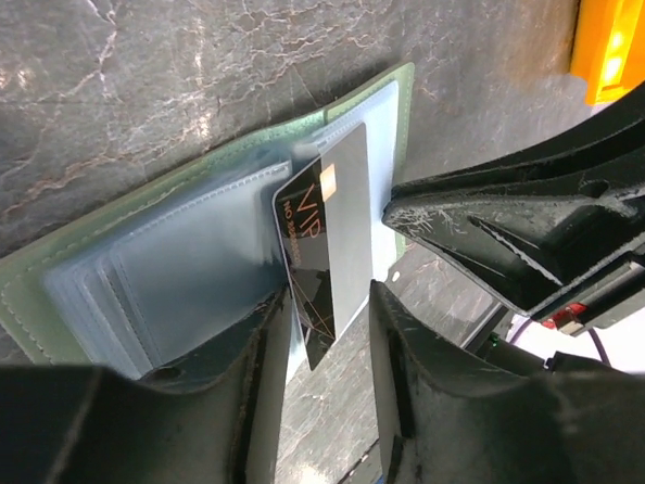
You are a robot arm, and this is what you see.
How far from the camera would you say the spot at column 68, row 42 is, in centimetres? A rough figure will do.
The depth is 9 centimetres.

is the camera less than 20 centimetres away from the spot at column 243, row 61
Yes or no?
yes

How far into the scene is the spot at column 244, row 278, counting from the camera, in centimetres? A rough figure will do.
The spot at column 244, row 278 sits about 13 centimetres away.

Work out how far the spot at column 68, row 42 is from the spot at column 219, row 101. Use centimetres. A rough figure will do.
Looks like 4 centimetres.

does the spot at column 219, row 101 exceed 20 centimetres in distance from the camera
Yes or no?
no

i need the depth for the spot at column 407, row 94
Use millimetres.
Depth: 182 millimetres.

